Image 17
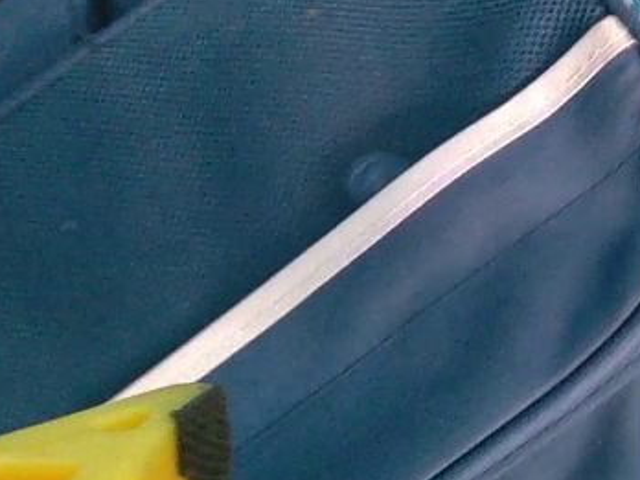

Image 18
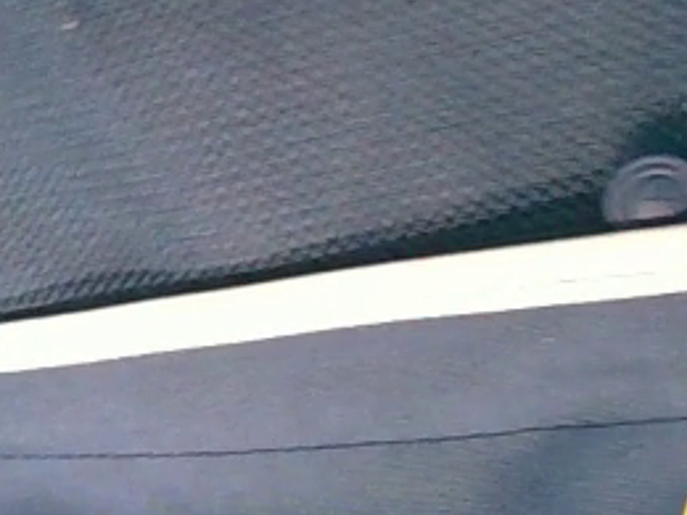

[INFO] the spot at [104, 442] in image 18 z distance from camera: 0.189 m
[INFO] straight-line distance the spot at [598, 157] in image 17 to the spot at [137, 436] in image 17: 0.130 m
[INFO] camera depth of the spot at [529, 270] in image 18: 0.152 m
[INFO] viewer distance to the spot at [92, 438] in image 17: 0.082 m
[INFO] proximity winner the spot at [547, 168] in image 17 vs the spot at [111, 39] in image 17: The spot at [547, 168] in image 17
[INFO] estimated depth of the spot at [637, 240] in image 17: 0.161 m
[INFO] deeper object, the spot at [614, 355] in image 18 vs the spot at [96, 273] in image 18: The spot at [96, 273] in image 18
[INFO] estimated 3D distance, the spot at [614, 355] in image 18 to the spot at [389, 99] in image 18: 0.049 m
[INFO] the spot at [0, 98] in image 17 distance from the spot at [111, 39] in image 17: 0.047 m
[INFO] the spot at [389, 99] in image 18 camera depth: 0.155 m
